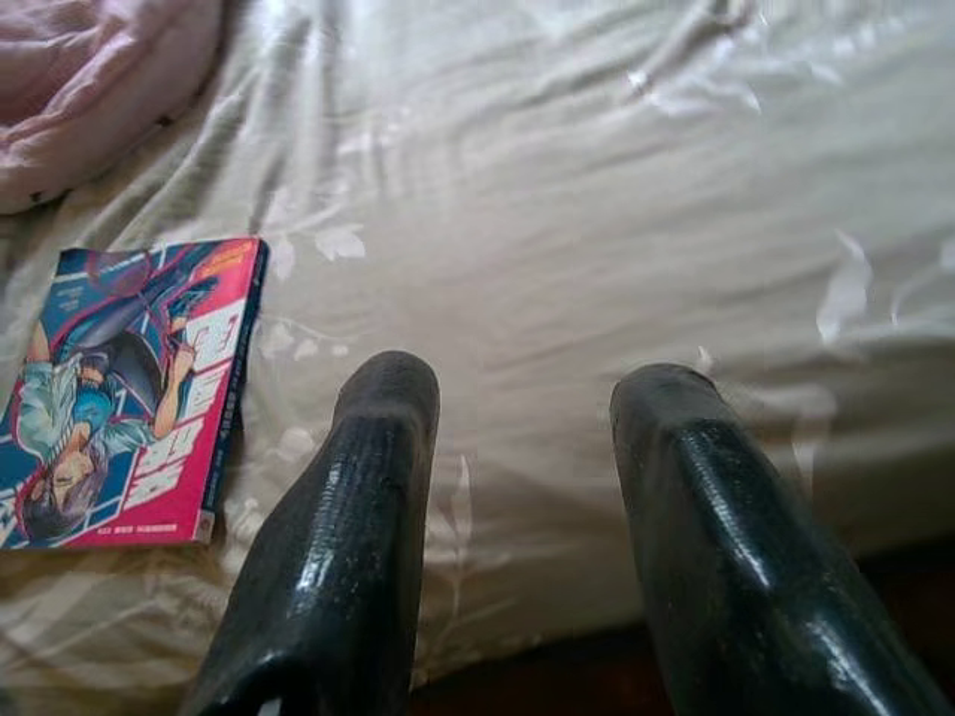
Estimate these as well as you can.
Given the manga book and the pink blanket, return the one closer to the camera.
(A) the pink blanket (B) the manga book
(B) the manga book
